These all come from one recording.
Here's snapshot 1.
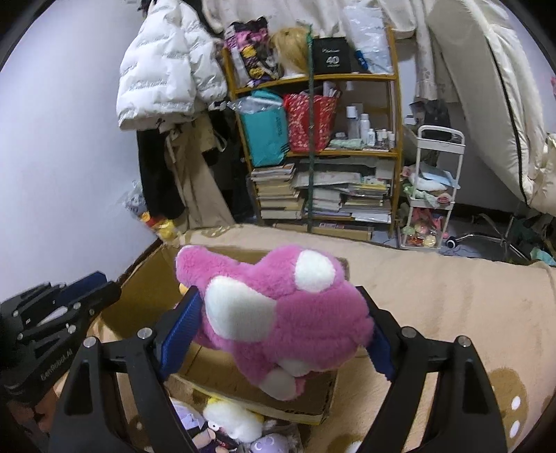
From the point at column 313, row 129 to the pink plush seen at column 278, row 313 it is 79.8 cm.
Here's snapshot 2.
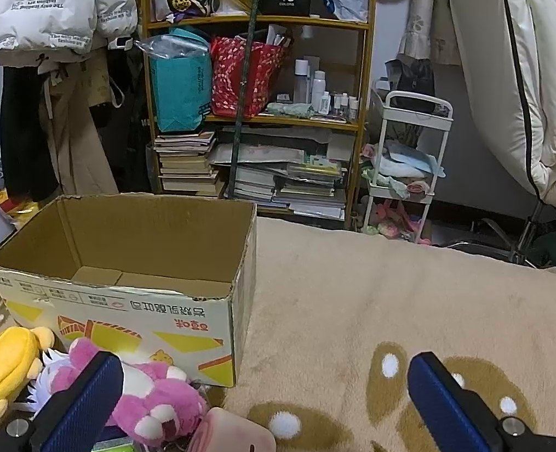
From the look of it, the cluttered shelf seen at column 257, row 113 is 102.3 cm from the camera.
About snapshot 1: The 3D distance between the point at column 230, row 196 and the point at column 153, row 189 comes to 42.5 cm.
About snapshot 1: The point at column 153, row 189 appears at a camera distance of 85.6 cm.
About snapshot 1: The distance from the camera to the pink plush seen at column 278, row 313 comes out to 8.7 cm.
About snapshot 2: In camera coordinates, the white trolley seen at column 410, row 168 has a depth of 93.0 cm.
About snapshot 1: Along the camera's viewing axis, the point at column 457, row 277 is 26.1 cm out.
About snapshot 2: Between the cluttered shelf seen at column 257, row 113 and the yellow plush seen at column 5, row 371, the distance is 96.8 cm.
